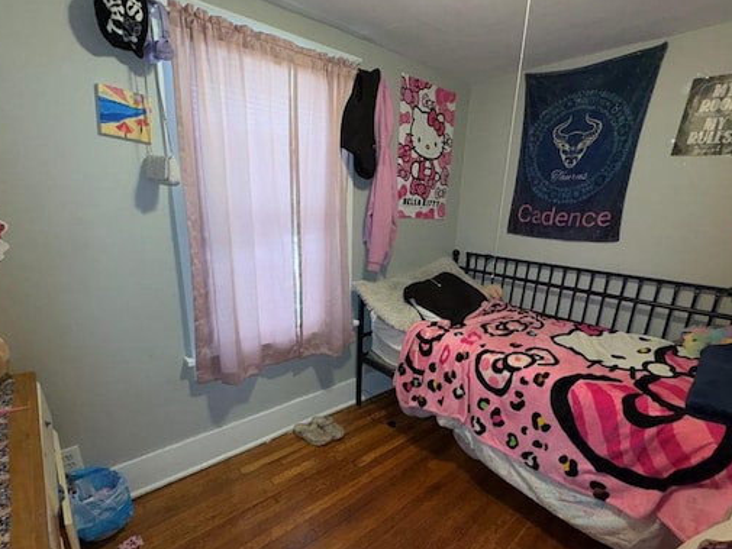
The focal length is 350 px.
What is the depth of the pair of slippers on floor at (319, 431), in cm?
225.8
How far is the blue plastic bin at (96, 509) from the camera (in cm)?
149.9
